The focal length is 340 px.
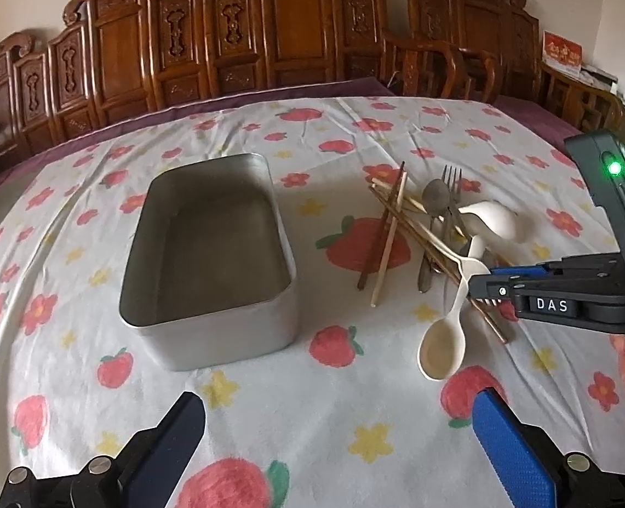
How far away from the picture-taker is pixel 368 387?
20.3 centimetres

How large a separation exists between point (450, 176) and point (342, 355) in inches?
11.75

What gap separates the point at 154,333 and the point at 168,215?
19.0 cm

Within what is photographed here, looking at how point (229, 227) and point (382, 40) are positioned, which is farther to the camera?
point (382, 40)

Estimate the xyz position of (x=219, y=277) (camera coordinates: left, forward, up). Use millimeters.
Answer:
(80, 282, -19)

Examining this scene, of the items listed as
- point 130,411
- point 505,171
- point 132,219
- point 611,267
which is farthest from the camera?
point 505,171

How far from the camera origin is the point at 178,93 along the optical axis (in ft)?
3.751

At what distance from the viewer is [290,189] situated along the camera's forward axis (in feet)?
1.256

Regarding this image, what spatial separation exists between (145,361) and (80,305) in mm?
114

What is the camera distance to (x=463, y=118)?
0.600 meters

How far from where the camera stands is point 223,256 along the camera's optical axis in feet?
0.987

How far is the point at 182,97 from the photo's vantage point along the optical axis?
1.154 metres

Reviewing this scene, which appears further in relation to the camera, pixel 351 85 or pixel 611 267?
pixel 351 85

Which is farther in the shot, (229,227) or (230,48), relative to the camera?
(230,48)

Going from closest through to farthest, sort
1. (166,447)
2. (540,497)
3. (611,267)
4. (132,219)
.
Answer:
(540,497) < (166,447) < (611,267) < (132,219)

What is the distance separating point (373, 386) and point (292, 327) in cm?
6.6

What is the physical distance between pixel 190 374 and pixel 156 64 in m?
1.294

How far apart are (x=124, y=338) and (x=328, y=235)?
0.668 feet

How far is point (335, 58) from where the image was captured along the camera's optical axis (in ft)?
3.804

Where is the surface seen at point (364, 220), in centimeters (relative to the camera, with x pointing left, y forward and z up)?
(-5.2, 33.5, 3.5)

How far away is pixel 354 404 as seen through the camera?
7.64 inches

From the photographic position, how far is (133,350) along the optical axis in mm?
229

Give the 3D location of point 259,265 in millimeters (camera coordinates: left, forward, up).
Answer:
(46, 290, -9)
